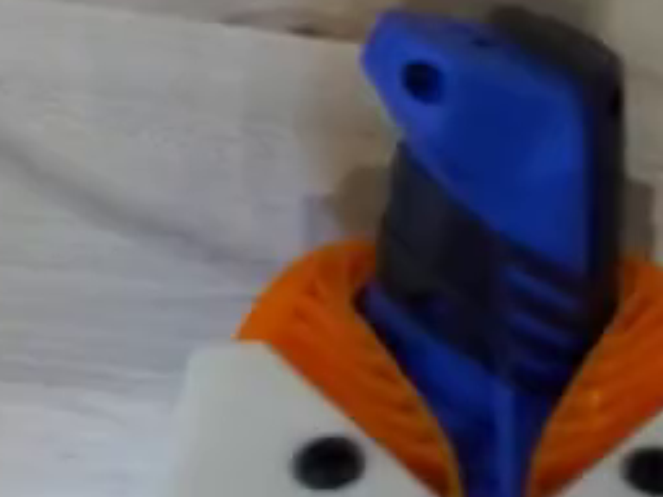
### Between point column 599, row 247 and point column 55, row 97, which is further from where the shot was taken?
point column 55, row 97

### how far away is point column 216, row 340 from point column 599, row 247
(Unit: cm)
9.3 cm

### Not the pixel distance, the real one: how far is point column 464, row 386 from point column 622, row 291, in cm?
3.5 cm

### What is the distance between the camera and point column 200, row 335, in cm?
22.0 cm

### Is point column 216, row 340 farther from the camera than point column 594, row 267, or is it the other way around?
point column 216, row 340

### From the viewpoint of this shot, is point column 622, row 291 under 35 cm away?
yes

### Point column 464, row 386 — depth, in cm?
17.4 cm

